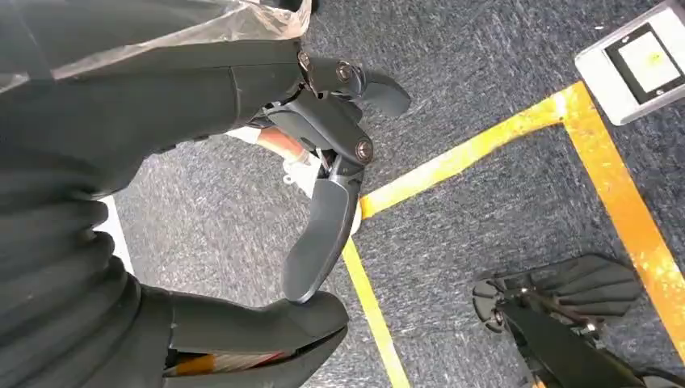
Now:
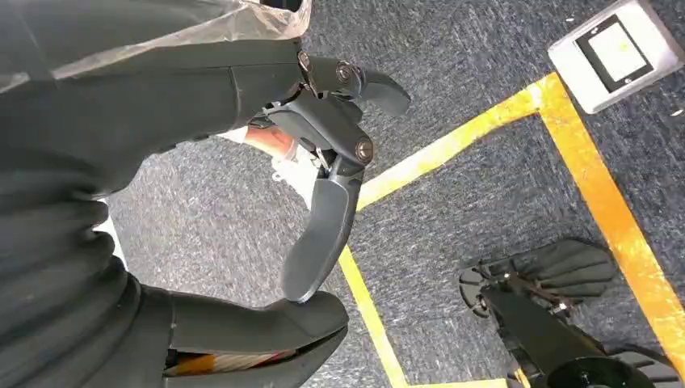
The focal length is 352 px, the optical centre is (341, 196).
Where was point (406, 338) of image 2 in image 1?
[414, 349]
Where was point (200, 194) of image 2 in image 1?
[208, 194]
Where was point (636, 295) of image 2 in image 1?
[661, 316]
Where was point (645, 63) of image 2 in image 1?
[679, 74]
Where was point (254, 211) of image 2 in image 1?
[263, 213]
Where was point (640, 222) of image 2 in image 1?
[668, 240]
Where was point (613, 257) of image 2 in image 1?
[638, 275]
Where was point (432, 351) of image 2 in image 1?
[441, 364]
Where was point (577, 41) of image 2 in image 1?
[606, 50]
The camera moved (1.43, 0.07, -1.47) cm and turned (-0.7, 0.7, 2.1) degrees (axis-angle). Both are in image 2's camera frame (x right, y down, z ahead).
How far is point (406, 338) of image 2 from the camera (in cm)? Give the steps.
Match in image 1: (414, 349)
Lens distortion: small
Corrected for the turn = (414, 349) rotated by (0.7, -0.7, -2.1) degrees = (415, 341)
Disparity in x = 415 - 406 = 9 px, too small to triangulate
Depth ≈ 68.7 cm
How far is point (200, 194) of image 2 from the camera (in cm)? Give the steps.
Match in image 1: (208, 194)
Lens distortion: small
Corrected for the turn = (208, 194) rotated by (0.7, -0.7, -2.1) degrees = (203, 195)
Disparity in x = 203 - 200 = 3 px, too small to triangulate
Depth ≈ 105.1 cm
